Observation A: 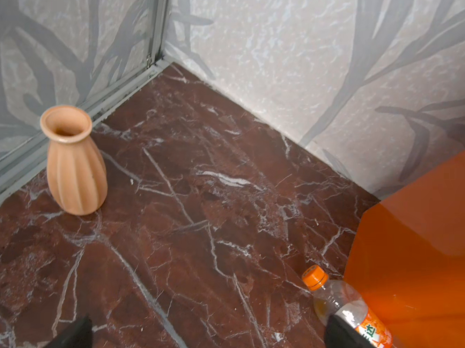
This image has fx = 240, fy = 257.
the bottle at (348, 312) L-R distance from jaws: 181 mm right
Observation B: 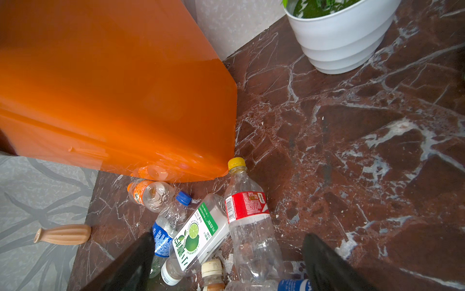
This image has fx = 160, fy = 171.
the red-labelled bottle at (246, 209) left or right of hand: right
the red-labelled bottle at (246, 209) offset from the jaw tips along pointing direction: 98 mm
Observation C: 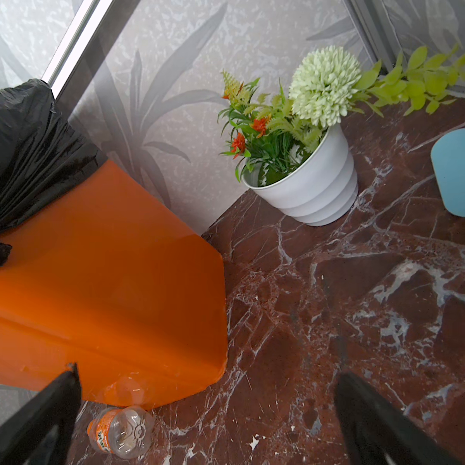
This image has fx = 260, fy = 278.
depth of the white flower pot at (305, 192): 309 mm
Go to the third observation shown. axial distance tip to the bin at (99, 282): 165 mm
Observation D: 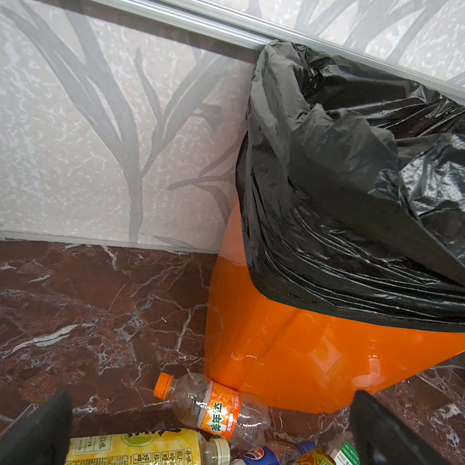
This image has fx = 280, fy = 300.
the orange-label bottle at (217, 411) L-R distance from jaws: 11 mm right
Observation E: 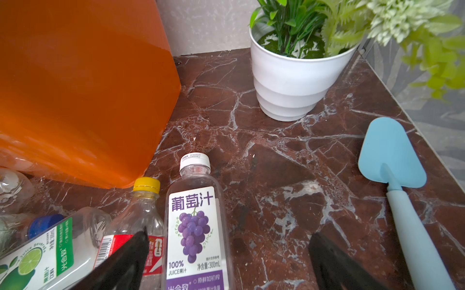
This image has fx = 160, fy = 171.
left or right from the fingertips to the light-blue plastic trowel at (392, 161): right
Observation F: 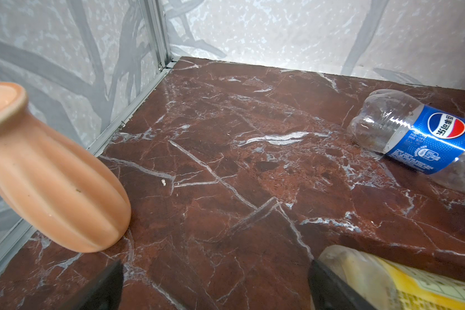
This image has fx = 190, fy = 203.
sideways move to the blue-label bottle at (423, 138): 211 mm right
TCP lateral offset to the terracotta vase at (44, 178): 93 mm left
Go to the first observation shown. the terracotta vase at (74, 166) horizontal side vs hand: left
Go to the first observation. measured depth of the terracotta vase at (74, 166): 221 mm
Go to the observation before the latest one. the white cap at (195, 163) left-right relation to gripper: left
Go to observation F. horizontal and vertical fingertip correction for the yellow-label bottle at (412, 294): 100 mm right, 9 mm down
